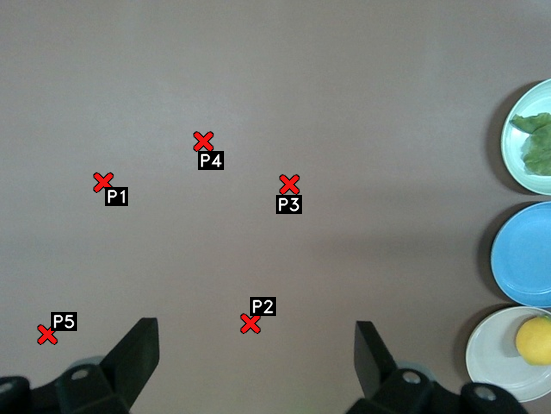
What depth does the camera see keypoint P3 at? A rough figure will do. 607 mm
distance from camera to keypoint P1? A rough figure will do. 613 mm
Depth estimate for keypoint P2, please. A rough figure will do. 651 mm
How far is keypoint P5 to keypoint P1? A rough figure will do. 335 mm
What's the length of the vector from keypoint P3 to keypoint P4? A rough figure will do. 172 mm
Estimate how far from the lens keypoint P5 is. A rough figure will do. 664 mm
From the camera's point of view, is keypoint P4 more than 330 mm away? Yes
